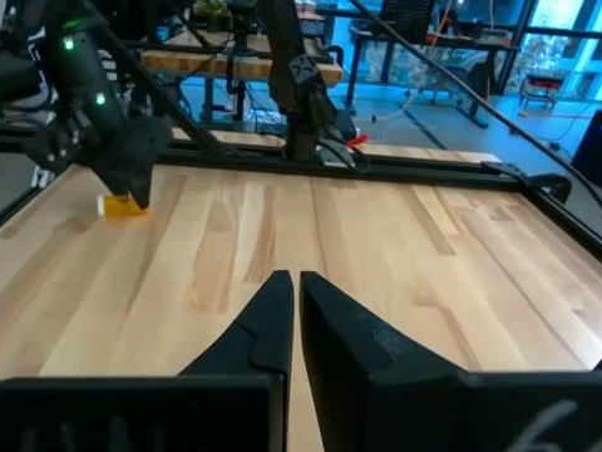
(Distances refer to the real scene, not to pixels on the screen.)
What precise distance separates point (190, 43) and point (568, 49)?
162.82 inches

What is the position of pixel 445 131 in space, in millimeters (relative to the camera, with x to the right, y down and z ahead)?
(1349, -891, 3971)

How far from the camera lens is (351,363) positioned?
0.220 feet

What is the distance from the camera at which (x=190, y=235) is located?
0.475 metres

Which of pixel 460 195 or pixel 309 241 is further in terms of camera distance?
pixel 460 195

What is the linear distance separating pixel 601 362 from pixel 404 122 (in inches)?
160.39

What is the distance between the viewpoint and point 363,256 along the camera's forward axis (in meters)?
0.481

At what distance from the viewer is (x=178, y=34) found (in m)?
1.768

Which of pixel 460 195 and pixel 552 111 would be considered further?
pixel 552 111

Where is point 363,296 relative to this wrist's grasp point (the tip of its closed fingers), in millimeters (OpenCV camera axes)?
(60, 52, 307)

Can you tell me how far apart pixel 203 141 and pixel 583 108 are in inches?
193.09

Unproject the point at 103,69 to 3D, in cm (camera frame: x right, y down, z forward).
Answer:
(-20.9, -16.5, 41.3)

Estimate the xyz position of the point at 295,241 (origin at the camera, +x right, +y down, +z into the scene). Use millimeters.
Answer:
(-8, 19, 490)

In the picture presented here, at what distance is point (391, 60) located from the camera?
4.684m

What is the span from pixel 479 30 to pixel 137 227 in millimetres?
4868

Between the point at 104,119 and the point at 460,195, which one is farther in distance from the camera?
the point at 460,195

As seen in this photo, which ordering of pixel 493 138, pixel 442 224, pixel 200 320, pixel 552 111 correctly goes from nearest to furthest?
pixel 200 320
pixel 442 224
pixel 493 138
pixel 552 111

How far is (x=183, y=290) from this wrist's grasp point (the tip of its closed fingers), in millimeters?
307

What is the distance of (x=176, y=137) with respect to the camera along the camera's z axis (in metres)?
0.719

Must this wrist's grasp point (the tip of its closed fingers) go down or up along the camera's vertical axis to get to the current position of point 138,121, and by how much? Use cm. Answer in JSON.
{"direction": "up", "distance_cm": 13.0}

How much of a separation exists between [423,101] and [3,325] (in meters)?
5.160

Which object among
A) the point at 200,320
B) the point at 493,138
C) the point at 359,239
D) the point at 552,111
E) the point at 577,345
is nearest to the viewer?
the point at 200,320

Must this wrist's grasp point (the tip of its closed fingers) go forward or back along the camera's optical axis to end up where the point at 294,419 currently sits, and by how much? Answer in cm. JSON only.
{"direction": "forward", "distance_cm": 17.9}

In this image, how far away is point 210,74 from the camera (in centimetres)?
162.3

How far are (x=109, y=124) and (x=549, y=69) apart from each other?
5.057 metres

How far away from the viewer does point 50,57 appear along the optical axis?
0.378 metres

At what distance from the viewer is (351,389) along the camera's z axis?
68 millimetres
